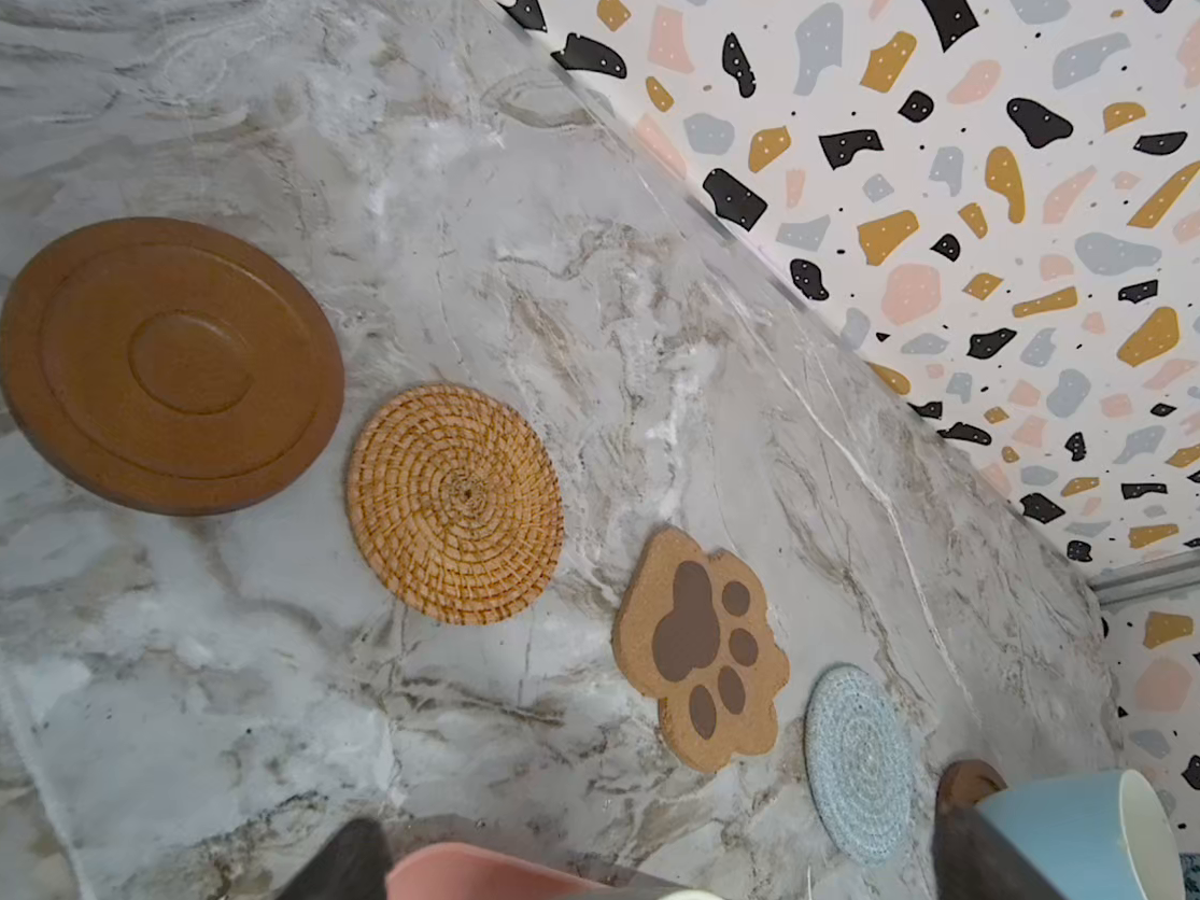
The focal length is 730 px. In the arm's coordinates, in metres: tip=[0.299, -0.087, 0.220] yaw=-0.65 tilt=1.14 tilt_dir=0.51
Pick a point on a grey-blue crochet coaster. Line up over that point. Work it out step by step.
Grey-blue crochet coaster: pixel (860, 769)
Spot straight below the gripper: (213, 885)
Offset right in the picture ≈ 0.344 m
Offset up in the picture ≈ 0.056 m
Picture right, in the arm's axes = (cos(yaw), sin(yaw)) = (cos(-0.65), sin(-0.65)) = (0.796, -0.605)
Picture up, in the arm's axes = (-sin(yaw), cos(yaw)) = (0.605, 0.796)
Move = offset right · picture right + offset up · picture up = 0.344 · (0.796, -0.605) + 0.056 · (0.605, 0.796) = (0.308, -0.164) m
Goal = tip + move = (0.299, -0.087) + (0.308, -0.164) = (0.607, -0.251) m
Length of the move = √(0.308² + (-0.164)²) = 0.349 m
Already lined up (within 0.02 m)? 0.349 ≥ 0.02, so no
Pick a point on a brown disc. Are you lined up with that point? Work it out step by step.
Brown disc: pixel (171, 374)
Spot straight below the gripper: (213, 885)
Offset right in the picture ≈ -0.057 m
Offset up in the picture ≈ 0.153 m
Picture right, in the arm's axes = (cos(yaw), sin(yaw)) = (cos(-0.65), sin(-0.65)) = (0.796, -0.605)
Picture up, in the arm's axes = (-sin(yaw), cos(yaw)) = (0.605, 0.796)
Move = offset right · picture right + offset up · picture up = -0.057 · (0.796, -0.605) + 0.153 · (0.605, 0.796) = (0.047, 0.156) m
Goal = tip + move = (0.299, -0.087) + (0.047, 0.156) = (0.346, 0.069) m
Length of the move = √(0.047² + 0.156²) = 0.163 m
Lined up (within 0.02 m)? 0.163 ≥ 0.02, so no
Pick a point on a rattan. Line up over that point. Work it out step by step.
Rattan: pixel (451, 477)
Spot straight below the gripper: (213, 885)
Offset right in the picture ≈ 0.056 m
Offset up in the picture ≈ 0.151 m
Picture right, in the arm's axes = (cos(yaw), sin(yaw)) = (cos(-0.65), sin(-0.65)) = (0.796, -0.605)
Picture up, in the arm's axes = (-sin(yaw), cos(yaw)) = (0.605, 0.796)
Move = offset right · picture right + offset up · picture up = 0.056 · (0.796, -0.605) + 0.151 · (0.605, 0.796) = (0.136, 0.086) m
Goal = tip + move = (0.299, -0.087) + (0.136, 0.086) = (0.435, -0.001) m
Length of the move = √(0.136² + 0.086²) = 0.161 m
Already lined up (within 0.02 m)? 0.161 ≥ 0.02, so no
